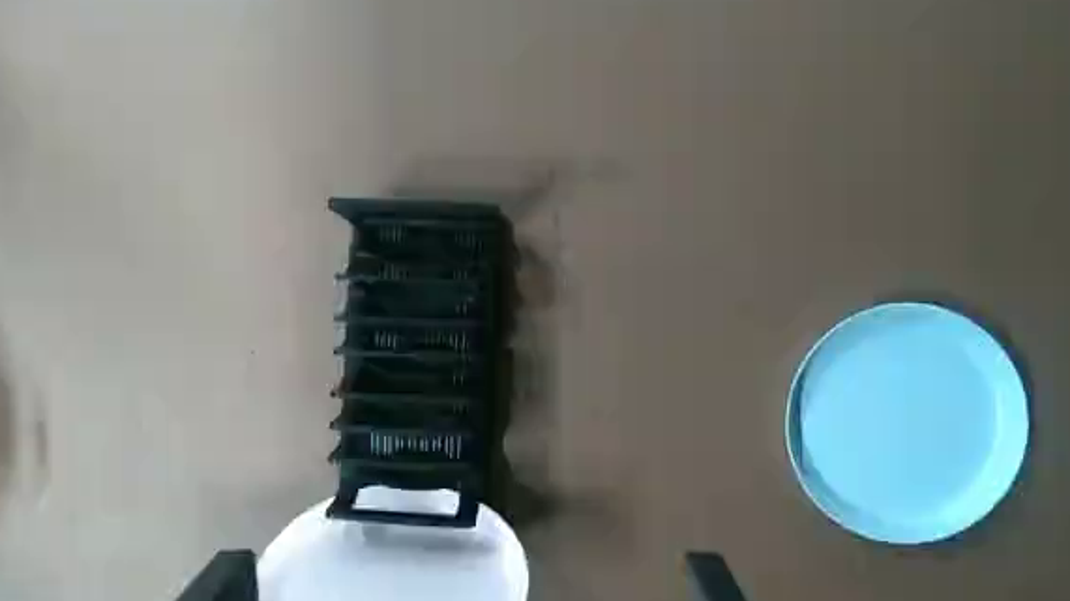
Prompt: Would you mind estimating how wide the blue plate is in millimetres? Return JSON.
Response: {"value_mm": 181}

